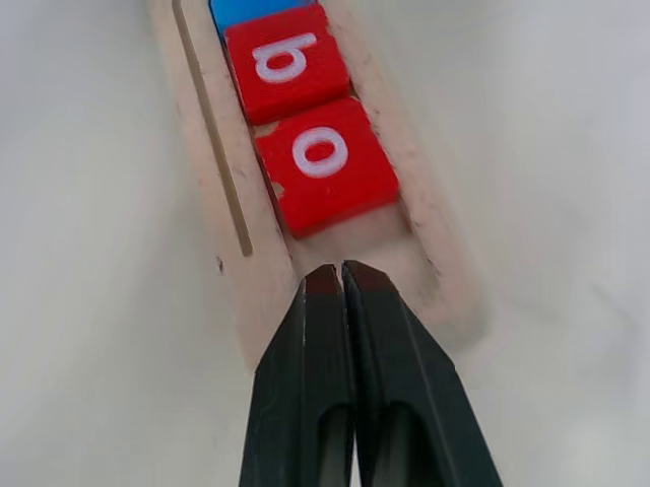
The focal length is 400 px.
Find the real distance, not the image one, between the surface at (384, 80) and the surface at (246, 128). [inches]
About 1.6 in.
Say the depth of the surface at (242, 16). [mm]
About 115 mm.
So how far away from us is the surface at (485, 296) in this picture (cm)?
About 10.3 cm.
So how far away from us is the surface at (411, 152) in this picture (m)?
About 0.103 m.
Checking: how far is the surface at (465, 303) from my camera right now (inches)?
About 4.0 in.
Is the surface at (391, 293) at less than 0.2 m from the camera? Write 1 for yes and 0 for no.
1
